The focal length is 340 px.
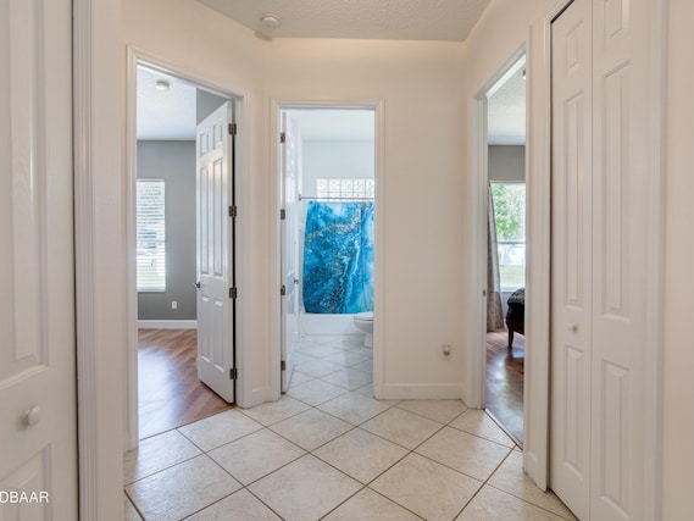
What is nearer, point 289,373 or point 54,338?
point 54,338

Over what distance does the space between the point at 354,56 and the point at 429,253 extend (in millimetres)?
1688

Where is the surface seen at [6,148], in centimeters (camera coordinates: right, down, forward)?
(-73, -24, 71)

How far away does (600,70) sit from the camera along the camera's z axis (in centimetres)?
138

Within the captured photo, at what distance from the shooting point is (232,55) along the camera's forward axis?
246 centimetres

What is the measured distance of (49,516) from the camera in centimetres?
83

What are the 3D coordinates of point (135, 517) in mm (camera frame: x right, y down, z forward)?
(-957, 1165, 1504)

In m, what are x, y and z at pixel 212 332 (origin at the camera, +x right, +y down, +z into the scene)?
(-1.13, 0.61, 2.81)

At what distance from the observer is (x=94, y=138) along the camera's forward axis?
3.04ft

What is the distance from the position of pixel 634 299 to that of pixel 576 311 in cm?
35

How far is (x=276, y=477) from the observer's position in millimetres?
1771

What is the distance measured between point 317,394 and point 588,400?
6.32ft

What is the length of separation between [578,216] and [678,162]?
0.48m

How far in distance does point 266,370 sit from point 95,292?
1.92 meters

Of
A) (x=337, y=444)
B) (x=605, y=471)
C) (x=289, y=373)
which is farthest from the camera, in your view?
(x=289, y=373)

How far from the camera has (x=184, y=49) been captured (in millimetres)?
2214

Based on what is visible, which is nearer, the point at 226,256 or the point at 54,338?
the point at 54,338

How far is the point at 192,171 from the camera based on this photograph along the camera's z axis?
524 centimetres

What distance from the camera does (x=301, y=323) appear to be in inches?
183

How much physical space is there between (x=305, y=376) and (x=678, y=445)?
2.64 metres

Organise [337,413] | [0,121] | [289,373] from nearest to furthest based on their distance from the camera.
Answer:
1. [0,121]
2. [337,413]
3. [289,373]

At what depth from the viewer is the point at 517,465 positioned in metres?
1.91

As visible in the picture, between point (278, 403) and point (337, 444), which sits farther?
point (278, 403)
